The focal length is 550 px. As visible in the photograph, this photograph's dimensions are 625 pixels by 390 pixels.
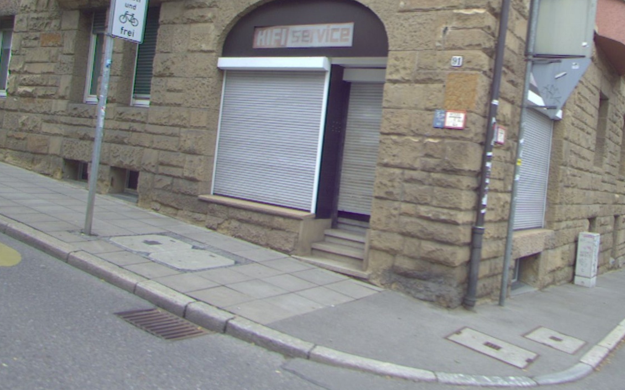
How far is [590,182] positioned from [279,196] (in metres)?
7.34

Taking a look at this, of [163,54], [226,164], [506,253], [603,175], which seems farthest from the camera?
[603,175]

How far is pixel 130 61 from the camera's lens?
10101 millimetres

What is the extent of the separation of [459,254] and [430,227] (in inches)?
18.1

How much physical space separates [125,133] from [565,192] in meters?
7.97

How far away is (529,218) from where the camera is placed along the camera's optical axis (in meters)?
8.71

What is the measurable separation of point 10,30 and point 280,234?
30.7 feet

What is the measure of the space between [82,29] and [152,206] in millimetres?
3968

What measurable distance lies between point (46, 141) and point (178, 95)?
3897 millimetres

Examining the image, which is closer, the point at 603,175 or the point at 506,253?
the point at 506,253

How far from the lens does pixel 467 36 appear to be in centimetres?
605

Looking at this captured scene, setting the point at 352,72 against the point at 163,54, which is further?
the point at 163,54

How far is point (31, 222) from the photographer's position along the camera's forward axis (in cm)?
739

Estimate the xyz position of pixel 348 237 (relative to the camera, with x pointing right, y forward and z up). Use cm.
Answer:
(52, 762, -56)

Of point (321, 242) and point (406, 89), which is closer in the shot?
point (406, 89)

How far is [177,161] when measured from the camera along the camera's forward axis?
9057 mm

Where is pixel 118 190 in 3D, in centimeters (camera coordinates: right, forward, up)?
(-341, 1030, 10)

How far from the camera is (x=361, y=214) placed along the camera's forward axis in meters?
7.81

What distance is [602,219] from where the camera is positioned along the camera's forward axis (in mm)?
13125

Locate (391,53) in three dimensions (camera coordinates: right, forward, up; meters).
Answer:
(1.01, 6.81, 1.74)

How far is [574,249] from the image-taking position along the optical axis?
10735mm

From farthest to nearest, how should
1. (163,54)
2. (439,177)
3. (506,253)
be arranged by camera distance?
(163,54)
(506,253)
(439,177)

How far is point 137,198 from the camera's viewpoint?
994cm
